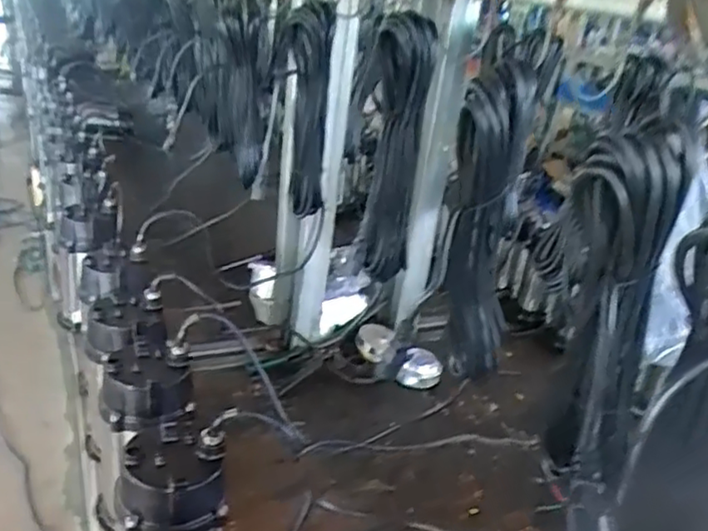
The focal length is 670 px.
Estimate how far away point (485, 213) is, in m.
0.680
